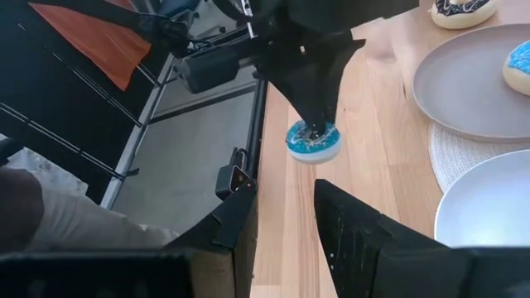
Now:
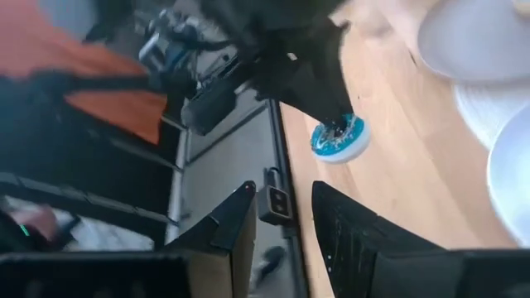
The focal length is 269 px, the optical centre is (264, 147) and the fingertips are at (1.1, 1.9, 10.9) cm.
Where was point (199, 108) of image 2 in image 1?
[198, 67]
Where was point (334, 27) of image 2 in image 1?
[351, 40]
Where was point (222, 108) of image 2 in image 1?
[225, 73]
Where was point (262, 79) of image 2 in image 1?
[265, 60]
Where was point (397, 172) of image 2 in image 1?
[358, 189]
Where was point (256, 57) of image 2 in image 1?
[269, 39]
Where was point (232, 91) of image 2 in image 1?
[237, 61]
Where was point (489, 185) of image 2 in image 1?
[435, 222]
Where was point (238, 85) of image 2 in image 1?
[242, 57]
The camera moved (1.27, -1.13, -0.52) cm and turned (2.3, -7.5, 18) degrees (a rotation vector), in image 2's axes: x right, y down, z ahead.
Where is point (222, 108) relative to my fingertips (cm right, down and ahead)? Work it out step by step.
Match in image 1: (225, 73)
Lens distortion: small
Corrected for the turn = (225, 73) rotated by (-2.3, 7.5, -18) degrees = (241, 95)
Shift in x = 241 - 222 = 19 px
Pixels from centre = 241 - 264 = -23 px
Depth = (focal length × move right - pixels from centre × move ahead) / shift = (269 × 1.27 - (-23) × (-0.52)) / 19 = (341.63 - 11.96) / 19 = 329.67 / 19 = 17.4 cm
Right of the camera = (x - centre x) × depth / focal length = (222 - 264) × 17.4 / 269 = -2.7 cm
Down from the camera = (y - centre y) × depth / focal length = (108 - 147) × 17.4 / 269 = -2.5 cm
Offset = (right, down, depth) - fingertips = (-2.7, -2.5, 17.4) - (1.1, 1.9, 10.9) = (-3.8, -4.4, 6.5) cm
If I closed now, would that point be between the fingertips? no
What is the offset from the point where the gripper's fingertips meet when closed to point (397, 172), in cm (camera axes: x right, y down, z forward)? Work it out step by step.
Match in image 1: (358, 189)
Lens distortion: small, but there's too little parallax to triangulate reliably
Depth ≈ 32.4 cm
Right of the camera ≈ 16.2 cm
Down from the camera ≈ 3.0 cm
Offset = (right, down, depth) - fingertips = (16.2, 3.0, 32.4) - (1.1, 1.9, 10.9) = (15.1, 1.1, 21.5) cm
If I closed now, would that point be between the fingertips? no
